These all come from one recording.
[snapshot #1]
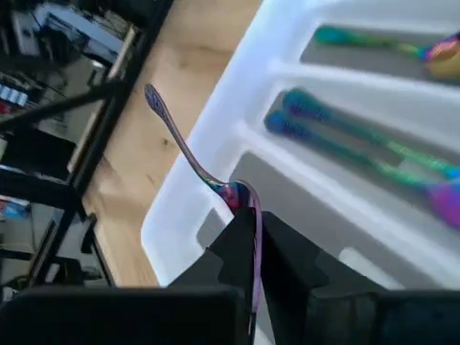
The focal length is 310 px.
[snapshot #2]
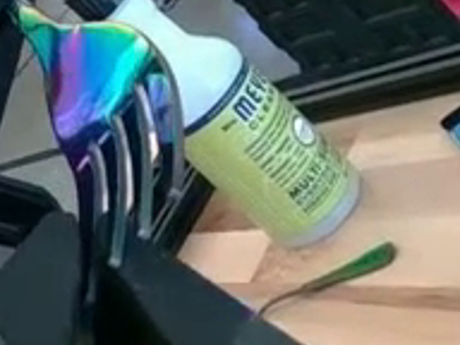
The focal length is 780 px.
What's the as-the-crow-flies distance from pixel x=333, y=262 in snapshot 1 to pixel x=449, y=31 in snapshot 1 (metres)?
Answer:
~0.172 m.
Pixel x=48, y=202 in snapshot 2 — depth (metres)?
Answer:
~0.251 m.
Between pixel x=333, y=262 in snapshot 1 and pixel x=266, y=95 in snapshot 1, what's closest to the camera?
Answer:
Pixel x=333, y=262 in snapshot 1.
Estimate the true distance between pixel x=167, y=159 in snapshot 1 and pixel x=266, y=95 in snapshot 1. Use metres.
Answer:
~0.164 m.
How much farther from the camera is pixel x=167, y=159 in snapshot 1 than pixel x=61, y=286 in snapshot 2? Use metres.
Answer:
0.299 m.
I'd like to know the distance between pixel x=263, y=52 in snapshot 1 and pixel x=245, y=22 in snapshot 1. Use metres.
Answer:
~0.119 m.
